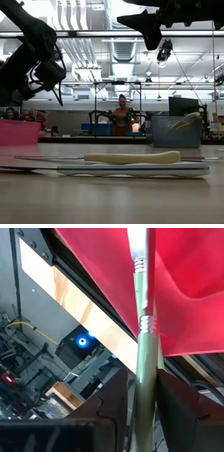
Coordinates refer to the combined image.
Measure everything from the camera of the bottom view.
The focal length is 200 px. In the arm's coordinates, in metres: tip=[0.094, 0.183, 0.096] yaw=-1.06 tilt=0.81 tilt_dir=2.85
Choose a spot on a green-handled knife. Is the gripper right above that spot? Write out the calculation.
Green-handled knife: pixel (144, 346)
Spot straight below the gripper: (215, 282)
Gap right in the image ≈ -0.001 m
Gap up in the image ≈ 0.025 m (as if seen from straight overhead; perspective puts the point's pixel below the landing spot)
Image right, in the arm's axes = (cos(yaw), sin(yaw)) = (cos(-1.06), sin(-1.06)) = (0.489, -0.872)
Image up, in the arm's axes = (-sin(yaw), cos(yaw)) = (0.872, 0.489)
Move = gap right × image right + gap up × image up = -0.001 × (0.489, -0.872) + 0.025 × (0.872, 0.489) = (0.021, 0.013) m
New position = tip + move = (0.094, 0.183) + (0.021, 0.013) = (0.115, 0.196) m
Length of the move = √(0.021² + 0.013²) = 0.025 m
Lined up (within 0.02 m)? 0.025 ≥ 0.02, so no
